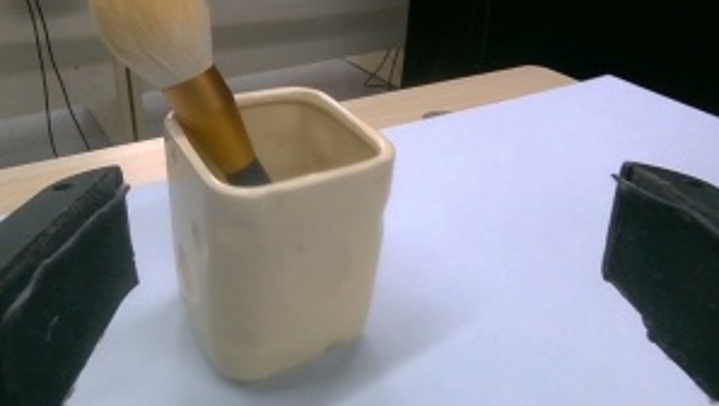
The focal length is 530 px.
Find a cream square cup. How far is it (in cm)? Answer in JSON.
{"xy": [278, 240], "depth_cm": 19.6}
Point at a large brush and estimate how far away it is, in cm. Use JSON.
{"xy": [150, 10], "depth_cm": 19.0}
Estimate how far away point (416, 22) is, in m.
1.438
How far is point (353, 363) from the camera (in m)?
0.253
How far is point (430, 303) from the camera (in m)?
0.291
